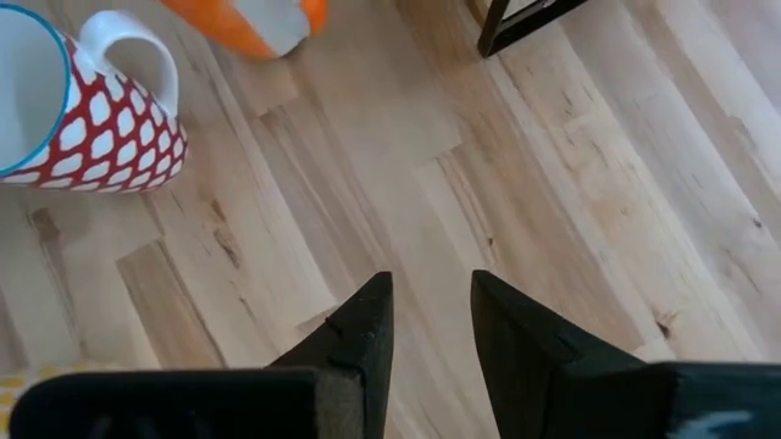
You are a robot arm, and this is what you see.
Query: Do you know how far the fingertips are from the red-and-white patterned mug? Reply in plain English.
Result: The straight-line distance between the gripper tips and the red-and-white patterned mug is 19 centimeters.
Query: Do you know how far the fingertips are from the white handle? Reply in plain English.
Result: The straight-line distance between the gripper tips and the white handle is 21 centimeters.
